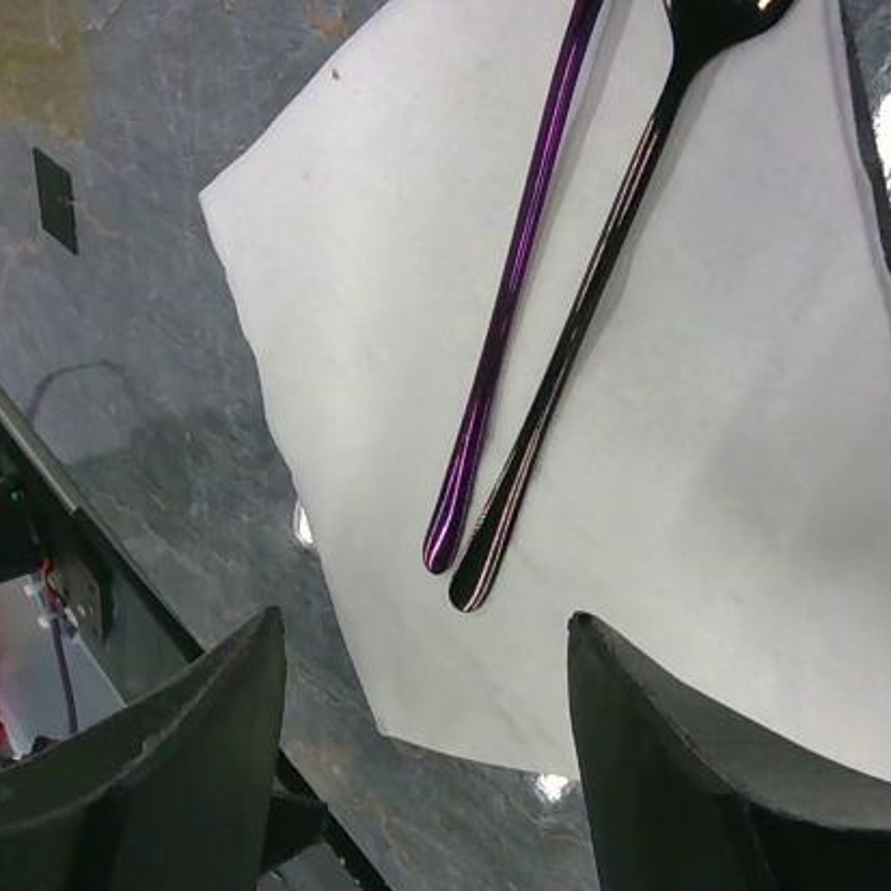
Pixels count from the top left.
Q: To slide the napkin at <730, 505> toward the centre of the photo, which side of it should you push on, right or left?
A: Right
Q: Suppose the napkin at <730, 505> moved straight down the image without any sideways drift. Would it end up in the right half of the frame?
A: Yes
